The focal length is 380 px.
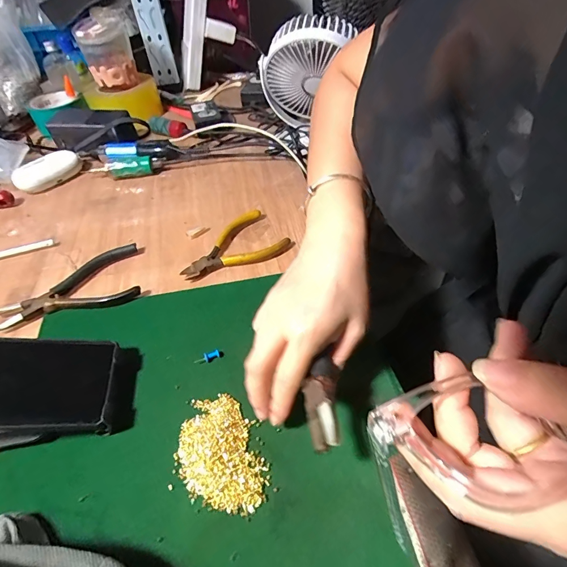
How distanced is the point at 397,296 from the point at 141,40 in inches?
27.22

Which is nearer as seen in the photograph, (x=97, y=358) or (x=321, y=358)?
(x=321, y=358)

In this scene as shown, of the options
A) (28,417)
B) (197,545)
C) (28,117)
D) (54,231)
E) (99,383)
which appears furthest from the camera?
(28,117)

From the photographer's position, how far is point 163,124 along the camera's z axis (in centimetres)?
61.8

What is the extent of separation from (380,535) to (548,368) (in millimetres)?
168

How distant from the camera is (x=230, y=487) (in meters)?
0.26

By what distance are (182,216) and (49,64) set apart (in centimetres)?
49.5

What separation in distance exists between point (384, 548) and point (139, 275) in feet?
1.08

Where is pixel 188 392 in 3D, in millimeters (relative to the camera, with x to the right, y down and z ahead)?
(-79, 90, 311)

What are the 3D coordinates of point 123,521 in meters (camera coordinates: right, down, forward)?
(-0.106, 0.158, 0.249)

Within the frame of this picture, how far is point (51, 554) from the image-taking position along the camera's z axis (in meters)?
0.20

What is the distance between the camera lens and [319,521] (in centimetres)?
24.5

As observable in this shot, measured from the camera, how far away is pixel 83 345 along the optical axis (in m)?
0.31

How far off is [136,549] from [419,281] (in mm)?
365

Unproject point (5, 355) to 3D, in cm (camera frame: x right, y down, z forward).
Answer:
(-21.5, 5.6, 29.0)

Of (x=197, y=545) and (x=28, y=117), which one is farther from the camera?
(x=28, y=117)

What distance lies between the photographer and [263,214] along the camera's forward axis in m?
0.47

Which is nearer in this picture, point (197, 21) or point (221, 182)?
point (221, 182)

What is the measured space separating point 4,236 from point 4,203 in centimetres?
6.9

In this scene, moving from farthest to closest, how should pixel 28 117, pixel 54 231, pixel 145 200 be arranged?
pixel 28 117 → pixel 145 200 → pixel 54 231

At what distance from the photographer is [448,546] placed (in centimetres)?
22.2

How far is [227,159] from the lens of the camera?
0.56 metres

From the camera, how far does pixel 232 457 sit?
0.27 m
